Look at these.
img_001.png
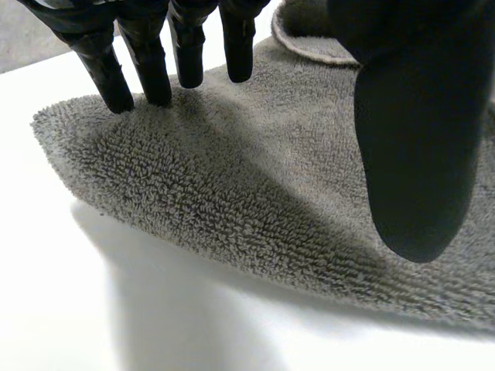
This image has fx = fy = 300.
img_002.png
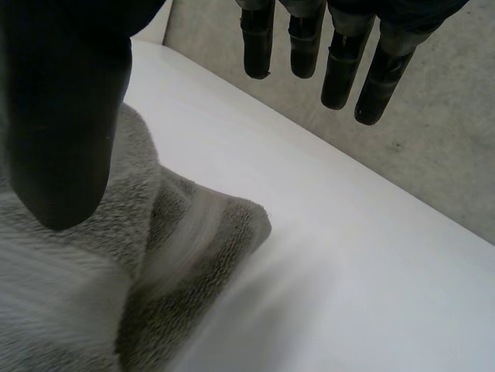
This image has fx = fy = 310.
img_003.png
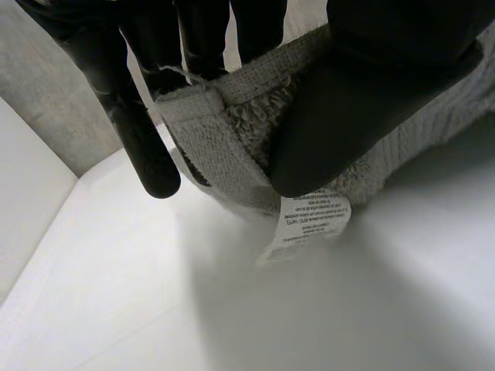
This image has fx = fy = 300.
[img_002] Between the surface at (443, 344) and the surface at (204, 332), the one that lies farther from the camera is the surface at (443, 344).
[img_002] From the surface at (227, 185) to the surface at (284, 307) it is 17.4 cm.
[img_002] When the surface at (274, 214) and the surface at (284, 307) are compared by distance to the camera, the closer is the surface at (284, 307).
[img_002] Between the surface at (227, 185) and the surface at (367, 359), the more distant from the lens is the surface at (227, 185).
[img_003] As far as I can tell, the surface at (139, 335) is 16.8 cm from the camera.
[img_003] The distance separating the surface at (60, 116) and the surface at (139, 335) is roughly 57.4 cm.
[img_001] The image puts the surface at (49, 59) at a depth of 64.4 cm.
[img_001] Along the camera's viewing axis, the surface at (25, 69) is 61.6 cm out.
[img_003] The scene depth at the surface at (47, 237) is 42.6 cm.
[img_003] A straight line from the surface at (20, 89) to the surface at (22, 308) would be 45.8 cm long.
